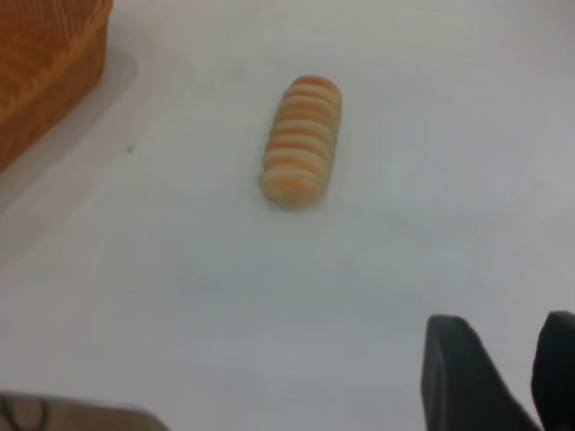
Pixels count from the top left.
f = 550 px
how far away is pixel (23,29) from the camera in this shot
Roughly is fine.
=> 594 millimeters.
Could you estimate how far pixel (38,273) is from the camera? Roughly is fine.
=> 484 millimeters.
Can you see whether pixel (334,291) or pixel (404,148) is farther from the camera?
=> Pixel (404,148).
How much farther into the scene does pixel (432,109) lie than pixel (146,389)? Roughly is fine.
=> 143 millimeters.
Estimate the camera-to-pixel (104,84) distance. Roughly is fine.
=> 605 millimeters.
